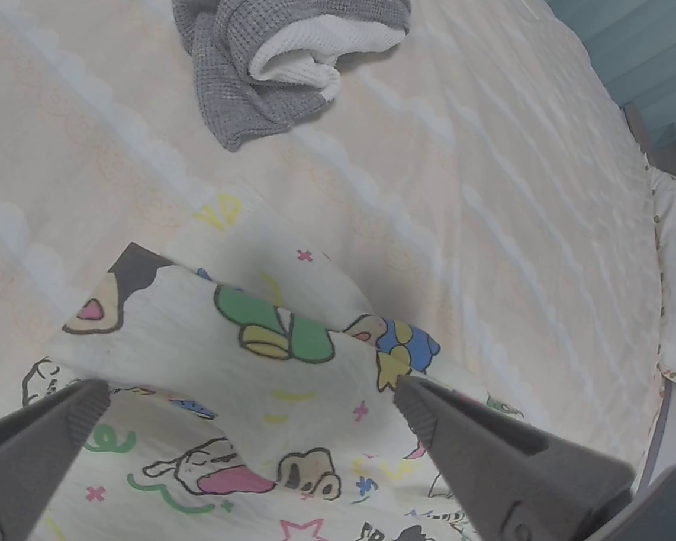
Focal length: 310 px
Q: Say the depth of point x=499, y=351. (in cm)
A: Estimated at 22.2 cm.
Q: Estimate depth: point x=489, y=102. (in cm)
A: About 27.8 cm.
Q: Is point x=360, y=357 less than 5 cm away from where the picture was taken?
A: No
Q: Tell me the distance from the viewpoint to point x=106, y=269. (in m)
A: I'd say 0.109 m.
